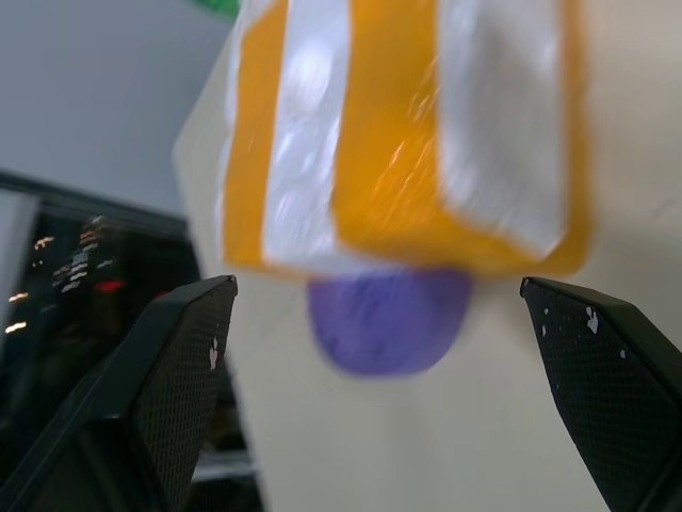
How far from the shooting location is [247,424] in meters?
0.35

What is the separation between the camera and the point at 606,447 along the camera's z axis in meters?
0.07

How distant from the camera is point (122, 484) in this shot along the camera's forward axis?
2.24 inches

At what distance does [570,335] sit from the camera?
82 mm

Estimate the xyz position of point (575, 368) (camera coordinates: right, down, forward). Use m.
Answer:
(0.045, 0.021, 0.080)

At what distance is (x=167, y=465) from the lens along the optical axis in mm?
63

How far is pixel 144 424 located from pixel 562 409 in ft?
0.25

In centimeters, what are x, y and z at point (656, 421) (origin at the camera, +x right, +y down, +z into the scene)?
(4.5, 2.3, 6.0)

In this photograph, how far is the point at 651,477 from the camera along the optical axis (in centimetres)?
6.1

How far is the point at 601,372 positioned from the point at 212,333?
2.81 inches

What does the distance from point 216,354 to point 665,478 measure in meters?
0.08

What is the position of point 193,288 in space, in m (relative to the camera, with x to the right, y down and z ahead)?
(-0.030, 0.006, 0.086)

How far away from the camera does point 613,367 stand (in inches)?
2.71

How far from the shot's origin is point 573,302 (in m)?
0.08

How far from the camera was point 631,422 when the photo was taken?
6.5cm
